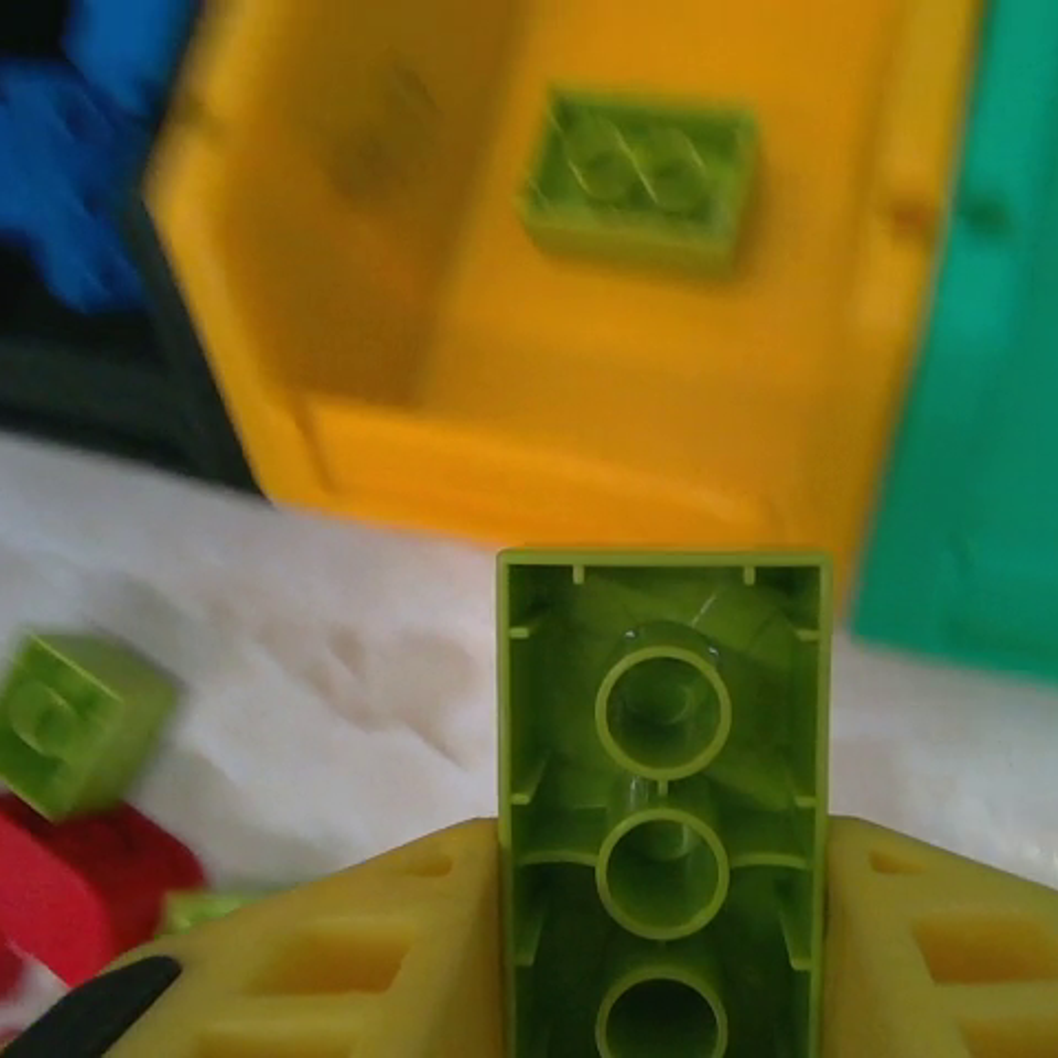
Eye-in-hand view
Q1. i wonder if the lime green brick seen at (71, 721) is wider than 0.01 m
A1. Yep.

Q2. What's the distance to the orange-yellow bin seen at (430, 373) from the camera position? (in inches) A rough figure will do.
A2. 8 in.

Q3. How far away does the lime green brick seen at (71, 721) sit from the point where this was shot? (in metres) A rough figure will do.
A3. 0.20 m.

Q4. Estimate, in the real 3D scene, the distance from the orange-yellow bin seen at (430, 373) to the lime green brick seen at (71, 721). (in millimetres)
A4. 115 mm.

